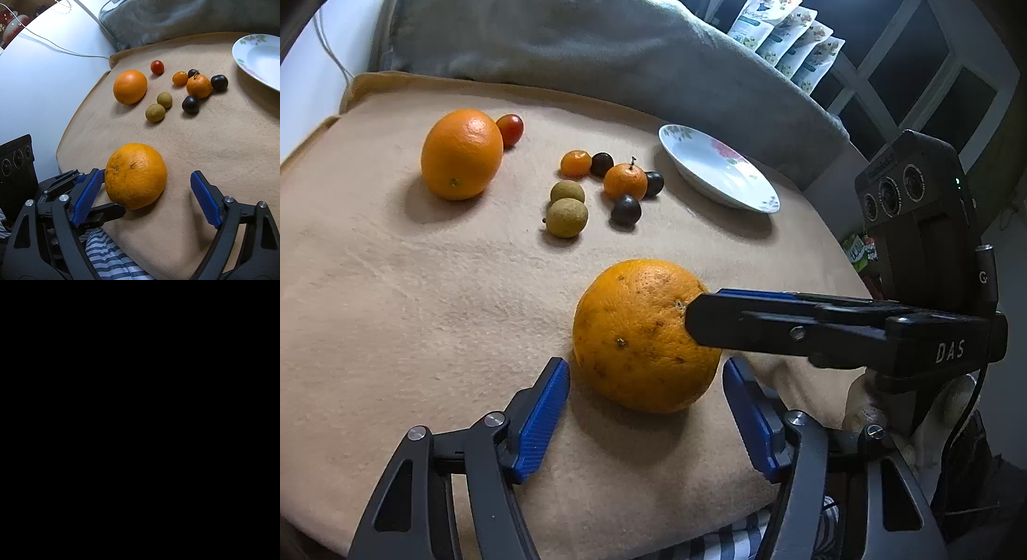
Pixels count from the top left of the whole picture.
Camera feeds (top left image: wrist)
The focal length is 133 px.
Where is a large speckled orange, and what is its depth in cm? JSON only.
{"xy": [135, 175], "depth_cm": 11.4}
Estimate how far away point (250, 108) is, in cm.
12.4
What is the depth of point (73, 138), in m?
0.335
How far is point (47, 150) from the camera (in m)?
0.356
